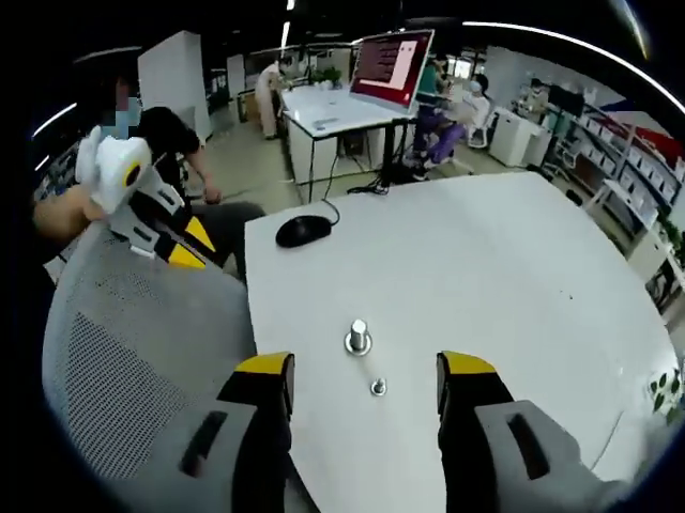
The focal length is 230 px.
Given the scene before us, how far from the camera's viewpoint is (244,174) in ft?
7.017

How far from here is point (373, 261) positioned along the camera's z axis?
39.5 cm

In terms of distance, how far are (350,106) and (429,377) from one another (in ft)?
2.159

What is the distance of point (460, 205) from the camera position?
508mm

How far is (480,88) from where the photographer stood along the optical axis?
1358 mm

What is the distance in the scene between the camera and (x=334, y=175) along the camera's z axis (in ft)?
6.353

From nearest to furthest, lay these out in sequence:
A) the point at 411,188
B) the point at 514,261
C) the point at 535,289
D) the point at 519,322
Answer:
the point at 519,322 → the point at 535,289 → the point at 514,261 → the point at 411,188

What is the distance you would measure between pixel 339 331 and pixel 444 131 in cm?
192.9

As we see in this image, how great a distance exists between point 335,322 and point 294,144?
1706 millimetres

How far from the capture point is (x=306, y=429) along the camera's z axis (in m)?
0.216

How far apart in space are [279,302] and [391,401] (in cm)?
22.1

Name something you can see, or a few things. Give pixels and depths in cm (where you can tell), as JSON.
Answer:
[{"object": "smaller bolt", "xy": [378, 386], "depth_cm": 25.5}, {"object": "washer", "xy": [358, 345], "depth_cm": 27.1}, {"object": "monitor", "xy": [391, 63], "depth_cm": 43.1}, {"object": "mouse", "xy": [303, 230], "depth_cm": 41.7}, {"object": "mesh chair", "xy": [118, 353]}]

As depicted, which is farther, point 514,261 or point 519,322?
point 514,261

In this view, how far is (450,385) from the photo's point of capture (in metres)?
0.073

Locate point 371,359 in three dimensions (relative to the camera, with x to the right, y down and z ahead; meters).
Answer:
(0.023, 0.138, 0.281)

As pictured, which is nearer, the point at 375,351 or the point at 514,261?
the point at 375,351

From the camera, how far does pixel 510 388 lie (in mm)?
231

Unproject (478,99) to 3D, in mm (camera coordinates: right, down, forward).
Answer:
(1084, -1371, 1400)
